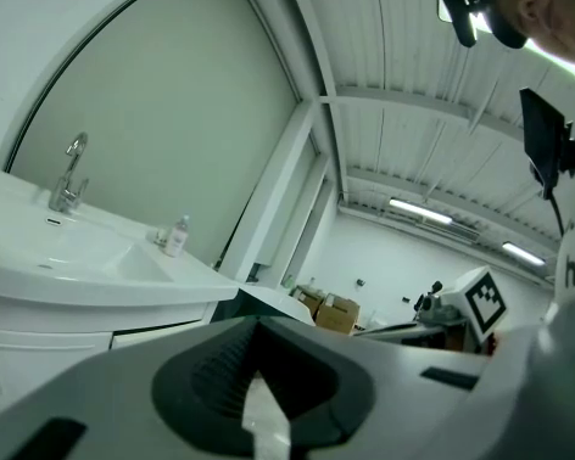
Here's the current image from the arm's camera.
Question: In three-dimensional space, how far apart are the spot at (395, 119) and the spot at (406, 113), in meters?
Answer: Roughly 0.167m in a straight line.

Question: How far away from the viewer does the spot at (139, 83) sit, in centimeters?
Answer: Looks like 54.4cm.

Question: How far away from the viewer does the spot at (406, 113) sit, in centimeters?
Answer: About 179.0cm from the camera.

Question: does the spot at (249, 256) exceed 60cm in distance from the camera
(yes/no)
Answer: Yes.

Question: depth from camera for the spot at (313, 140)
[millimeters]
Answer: The depth is 2494mm.

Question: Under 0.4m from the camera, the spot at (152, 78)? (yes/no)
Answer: No.

